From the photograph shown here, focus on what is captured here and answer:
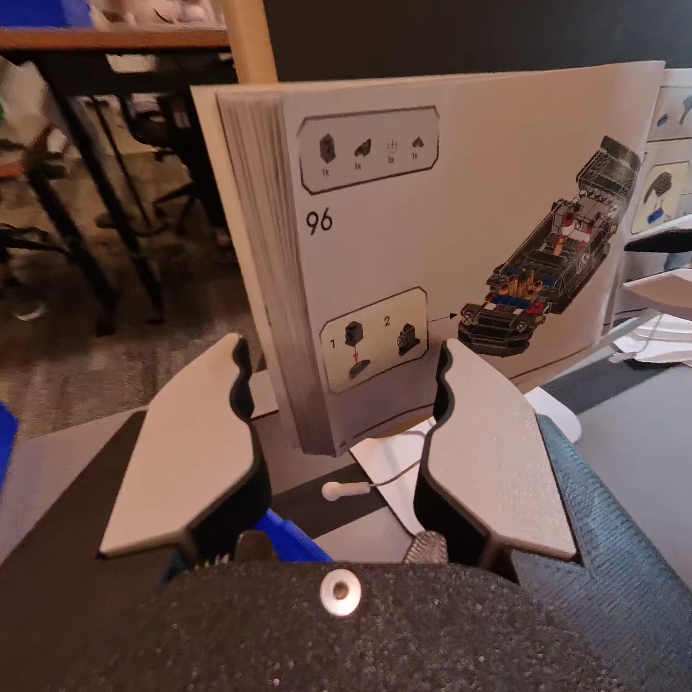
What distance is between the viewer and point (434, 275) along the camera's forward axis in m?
0.124

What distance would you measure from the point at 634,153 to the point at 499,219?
74 millimetres

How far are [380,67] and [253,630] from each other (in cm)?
14.3

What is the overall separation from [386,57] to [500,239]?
7.1cm

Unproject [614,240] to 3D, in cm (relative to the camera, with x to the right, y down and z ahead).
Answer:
(12.6, -4.8, 15.8)

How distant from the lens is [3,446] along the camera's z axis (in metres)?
0.310

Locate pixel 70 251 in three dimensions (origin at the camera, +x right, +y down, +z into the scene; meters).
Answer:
(-1.163, -0.394, 1.447)

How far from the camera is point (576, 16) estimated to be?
0.436 ft

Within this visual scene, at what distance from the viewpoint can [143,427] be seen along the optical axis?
8.1 cm

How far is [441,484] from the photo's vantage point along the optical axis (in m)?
0.068

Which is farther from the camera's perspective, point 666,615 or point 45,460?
point 45,460

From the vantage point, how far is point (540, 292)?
0.490 feet

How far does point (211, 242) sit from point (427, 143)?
2292 mm

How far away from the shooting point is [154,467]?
0.070 metres

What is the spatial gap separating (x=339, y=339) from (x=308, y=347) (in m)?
0.011

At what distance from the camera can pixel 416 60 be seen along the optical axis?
11.5 cm

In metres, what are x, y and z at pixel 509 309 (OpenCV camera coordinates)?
(0.071, -0.015, 0.146)

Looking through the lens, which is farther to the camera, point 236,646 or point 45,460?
point 45,460

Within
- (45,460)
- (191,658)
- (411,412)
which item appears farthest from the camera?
(45,460)

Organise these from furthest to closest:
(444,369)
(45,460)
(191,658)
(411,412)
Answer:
(45,460) → (411,412) → (444,369) → (191,658)

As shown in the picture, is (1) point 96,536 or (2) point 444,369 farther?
(2) point 444,369

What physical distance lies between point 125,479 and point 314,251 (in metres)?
0.074

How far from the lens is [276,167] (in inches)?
3.58
